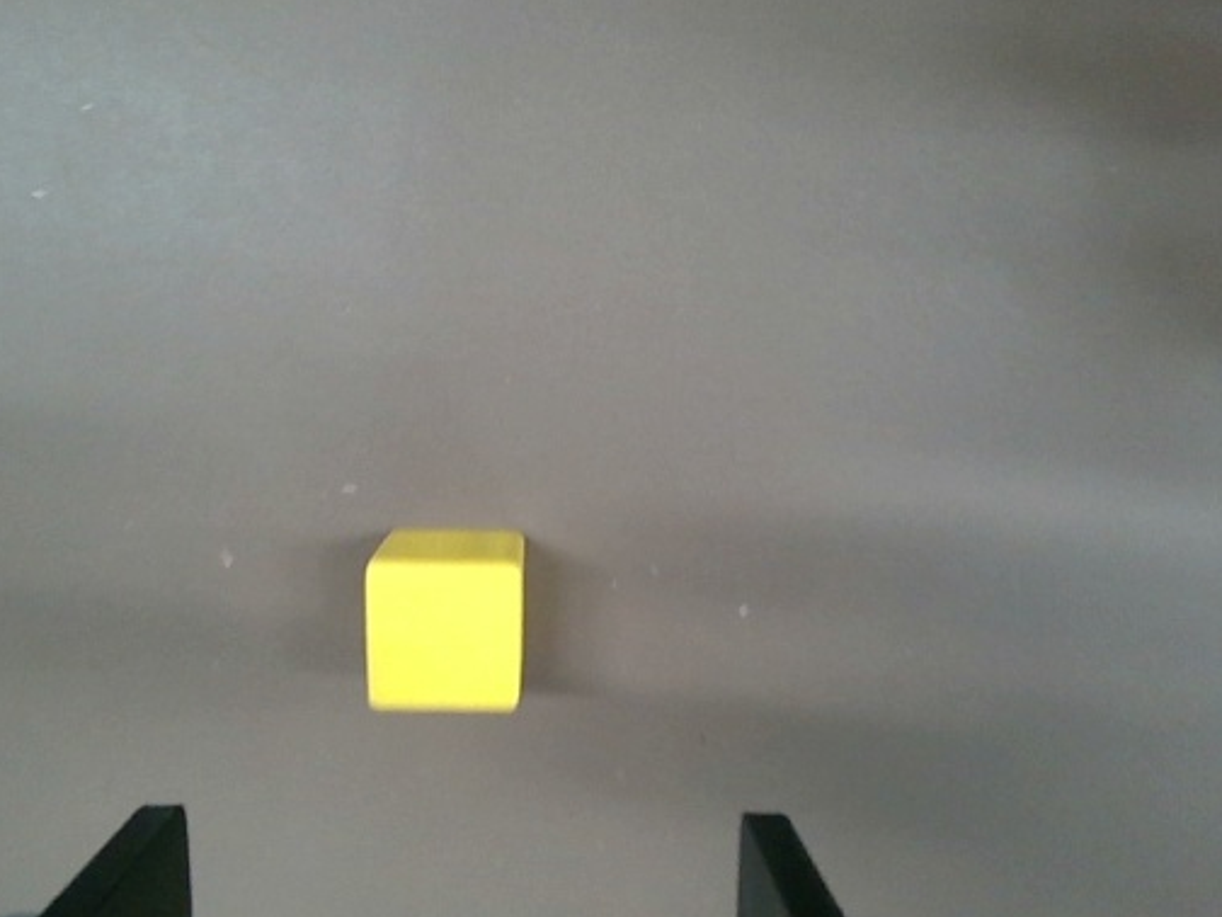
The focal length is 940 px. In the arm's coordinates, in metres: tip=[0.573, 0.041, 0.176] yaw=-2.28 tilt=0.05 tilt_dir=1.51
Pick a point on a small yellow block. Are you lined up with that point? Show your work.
Small yellow block: at (444, 588)
Going straight down, the gripper lands at: (512, 617)
Error right in the image ≈ -0.022 m
Error up in the image ≈ 0.010 m
Image right, in the arm's axes = (cos(yaw), sin(yaw)) = (cos(-2.28), sin(-2.28)) = (-0.651, -0.759)
Image up, in the arm's axes = (-sin(yaw), cos(yaw)) = (0.759, -0.651)
Move = error right * image right + error up * image up = -0.022 * (-0.651, -0.759) + 0.010 * (0.759, -0.651) = (0.022, 0.010) m
Goal = tip + move = (0.573, 0.041) + (0.022, 0.010) = (0.595, 0.051) m
Length of the move = sqrt(0.022^2 + 0.010^2) = 0.024 m
Lined up (within 0.02 m)? 0.024 >= 0.02, so no
